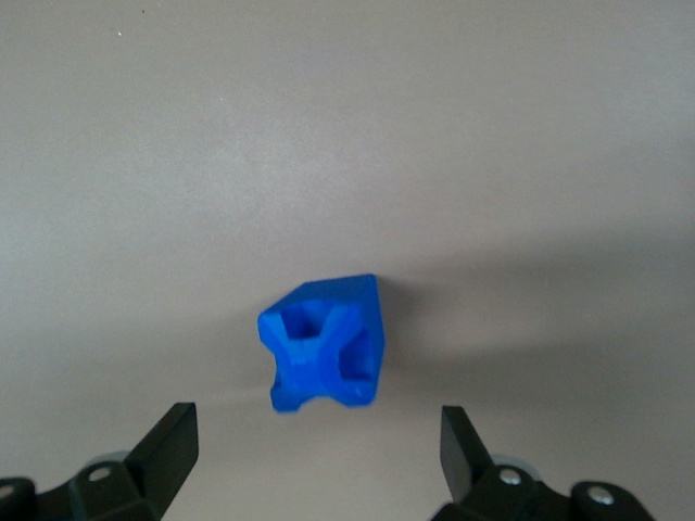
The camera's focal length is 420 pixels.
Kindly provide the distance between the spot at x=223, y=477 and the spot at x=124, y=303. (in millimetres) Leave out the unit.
134
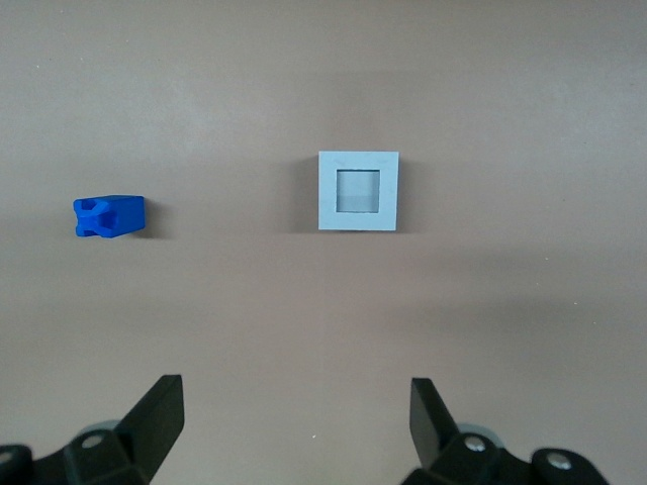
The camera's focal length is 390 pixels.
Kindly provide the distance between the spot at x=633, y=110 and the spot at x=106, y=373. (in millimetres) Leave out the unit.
825
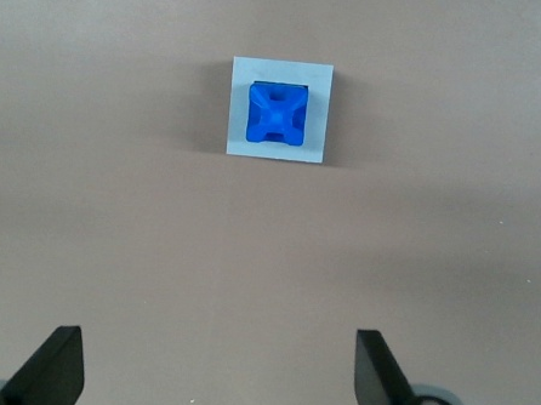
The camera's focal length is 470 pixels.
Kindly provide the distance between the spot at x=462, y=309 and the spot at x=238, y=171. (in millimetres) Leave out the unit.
309
